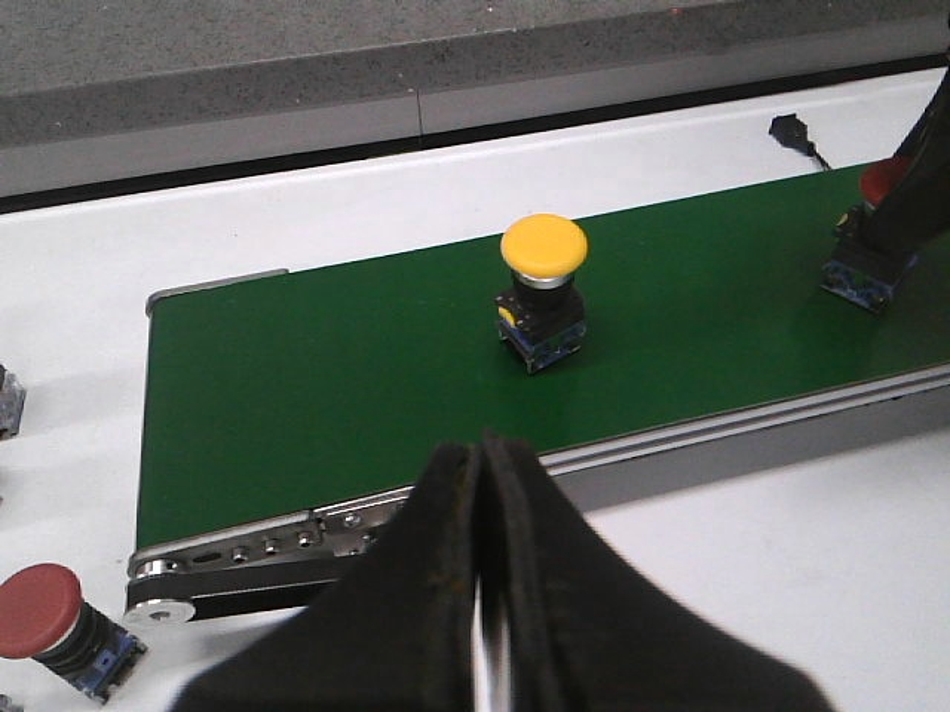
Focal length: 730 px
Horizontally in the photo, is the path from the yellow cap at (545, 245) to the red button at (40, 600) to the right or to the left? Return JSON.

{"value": "left"}

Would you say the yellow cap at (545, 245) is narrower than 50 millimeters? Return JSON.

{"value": true}

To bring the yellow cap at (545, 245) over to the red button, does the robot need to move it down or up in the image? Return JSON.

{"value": "down"}

